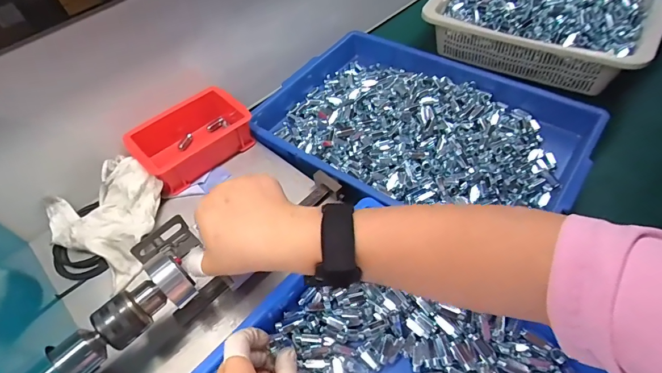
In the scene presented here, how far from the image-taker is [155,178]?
473mm

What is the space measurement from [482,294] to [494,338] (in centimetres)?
10.0

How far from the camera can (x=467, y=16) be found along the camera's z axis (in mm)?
629

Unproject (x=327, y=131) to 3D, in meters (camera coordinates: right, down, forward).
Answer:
(-0.005, -0.079, 0.547)

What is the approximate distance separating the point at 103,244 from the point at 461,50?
0.60 m

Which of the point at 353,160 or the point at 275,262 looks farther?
the point at 353,160

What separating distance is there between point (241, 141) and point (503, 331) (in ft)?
1.28

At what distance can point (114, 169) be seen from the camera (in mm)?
479

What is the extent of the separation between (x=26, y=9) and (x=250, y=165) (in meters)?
2.07

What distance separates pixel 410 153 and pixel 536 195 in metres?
0.16

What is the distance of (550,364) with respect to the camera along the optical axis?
341 millimetres

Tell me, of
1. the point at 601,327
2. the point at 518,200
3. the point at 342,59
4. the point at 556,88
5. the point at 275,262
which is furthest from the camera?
the point at 342,59

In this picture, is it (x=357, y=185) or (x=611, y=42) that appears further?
(x=611, y=42)

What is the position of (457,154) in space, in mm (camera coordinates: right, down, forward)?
(166, -41, 498)

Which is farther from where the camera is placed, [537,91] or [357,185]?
[537,91]

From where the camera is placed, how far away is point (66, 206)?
1.585 feet

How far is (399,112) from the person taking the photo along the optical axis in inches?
21.57

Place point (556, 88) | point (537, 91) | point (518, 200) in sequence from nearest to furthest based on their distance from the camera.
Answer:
1. point (518, 200)
2. point (537, 91)
3. point (556, 88)

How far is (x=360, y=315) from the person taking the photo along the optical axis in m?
0.40

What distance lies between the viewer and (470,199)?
471 mm

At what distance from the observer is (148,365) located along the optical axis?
0.41 m

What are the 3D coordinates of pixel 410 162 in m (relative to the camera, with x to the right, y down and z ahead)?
(0.108, -0.033, 0.513)

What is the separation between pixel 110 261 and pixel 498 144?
49.8 centimetres
